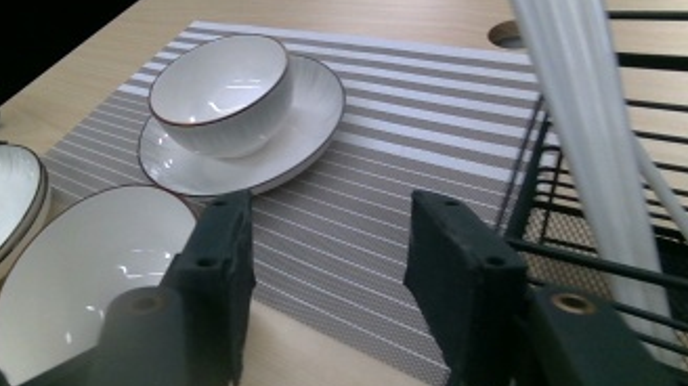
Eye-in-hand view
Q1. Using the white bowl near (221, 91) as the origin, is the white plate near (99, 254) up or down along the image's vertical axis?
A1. Down

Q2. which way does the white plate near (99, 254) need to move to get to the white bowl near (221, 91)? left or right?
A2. Right

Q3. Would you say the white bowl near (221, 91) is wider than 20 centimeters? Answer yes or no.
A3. No

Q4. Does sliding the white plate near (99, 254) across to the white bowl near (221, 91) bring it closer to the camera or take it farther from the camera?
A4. Farther

